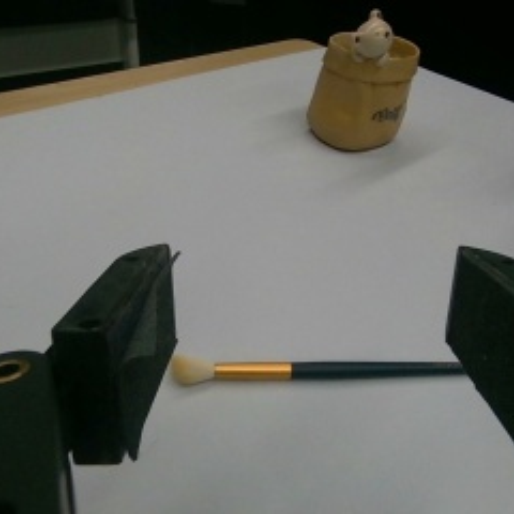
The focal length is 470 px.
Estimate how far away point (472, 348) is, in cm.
9.5
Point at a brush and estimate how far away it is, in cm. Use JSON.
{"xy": [193, 369], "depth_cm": 21.1}
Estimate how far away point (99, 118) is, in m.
0.405
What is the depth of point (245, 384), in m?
0.216
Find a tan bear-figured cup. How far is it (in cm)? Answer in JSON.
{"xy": [356, 106], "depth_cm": 37.1}
